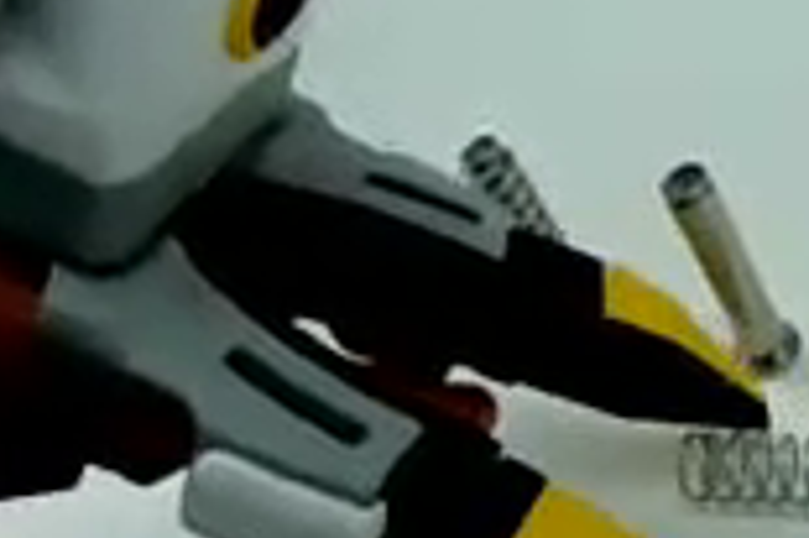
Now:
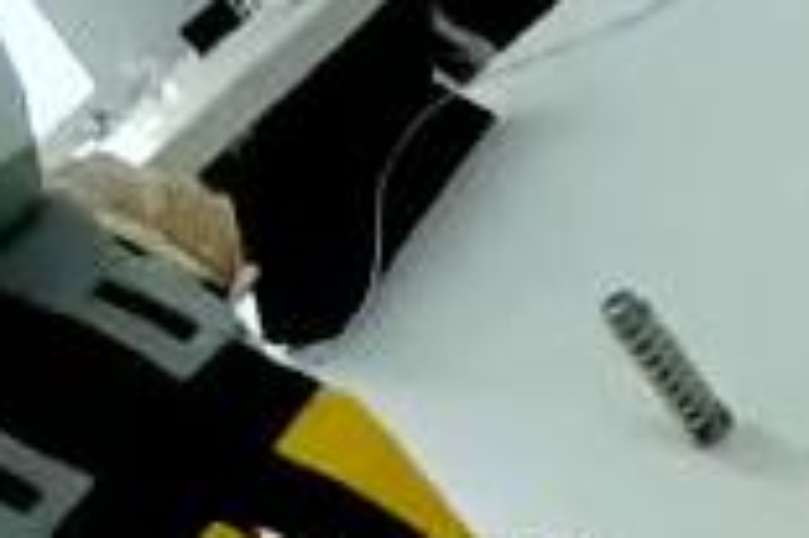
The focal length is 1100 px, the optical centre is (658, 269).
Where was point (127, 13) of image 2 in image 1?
out of view
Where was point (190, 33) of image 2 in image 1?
out of view
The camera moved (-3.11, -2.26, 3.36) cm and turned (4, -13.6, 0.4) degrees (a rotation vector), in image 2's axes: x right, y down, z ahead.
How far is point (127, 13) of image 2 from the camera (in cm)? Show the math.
In image 1: out of view, so can't triangulate
Depth: about 413.6 cm
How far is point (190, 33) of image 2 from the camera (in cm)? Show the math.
In image 1: out of view, so can't triangulate
Depth: about 323.0 cm
